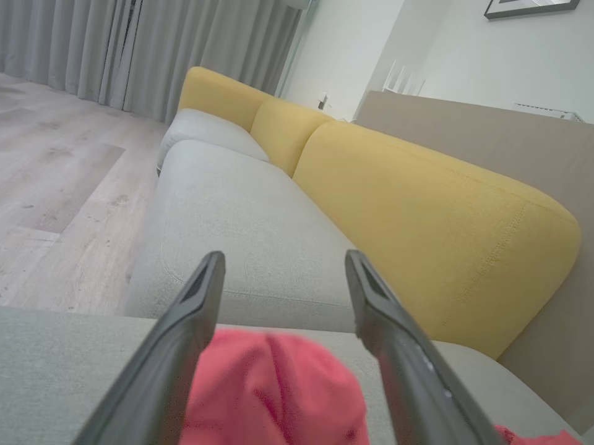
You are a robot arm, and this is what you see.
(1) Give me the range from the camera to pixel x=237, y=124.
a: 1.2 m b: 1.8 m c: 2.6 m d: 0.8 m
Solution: c: 2.6 m
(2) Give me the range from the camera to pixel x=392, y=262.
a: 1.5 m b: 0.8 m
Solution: b: 0.8 m
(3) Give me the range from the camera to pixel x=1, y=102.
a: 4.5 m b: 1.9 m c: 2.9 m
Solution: b: 1.9 m
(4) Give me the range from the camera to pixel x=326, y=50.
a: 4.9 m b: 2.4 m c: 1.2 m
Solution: b: 2.4 m
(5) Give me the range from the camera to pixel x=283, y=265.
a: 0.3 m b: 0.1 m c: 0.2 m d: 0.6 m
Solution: d: 0.6 m
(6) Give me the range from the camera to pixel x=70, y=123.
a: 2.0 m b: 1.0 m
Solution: a: 2.0 m
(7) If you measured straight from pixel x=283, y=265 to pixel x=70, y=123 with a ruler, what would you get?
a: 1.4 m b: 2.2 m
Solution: b: 2.2 m
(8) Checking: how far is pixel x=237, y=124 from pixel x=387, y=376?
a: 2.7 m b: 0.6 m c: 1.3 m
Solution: a: 2.7 m
